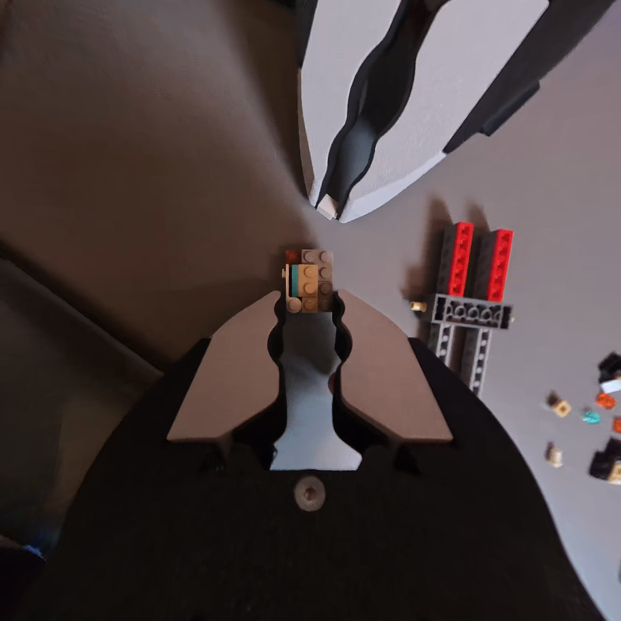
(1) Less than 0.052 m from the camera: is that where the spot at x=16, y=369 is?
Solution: no
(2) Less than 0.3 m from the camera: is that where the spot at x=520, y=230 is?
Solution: yes
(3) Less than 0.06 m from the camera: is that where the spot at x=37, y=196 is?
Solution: no
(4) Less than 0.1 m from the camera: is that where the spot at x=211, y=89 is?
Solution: no
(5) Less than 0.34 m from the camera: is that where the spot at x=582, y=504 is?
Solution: yes
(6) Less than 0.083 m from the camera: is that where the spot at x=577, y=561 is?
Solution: no
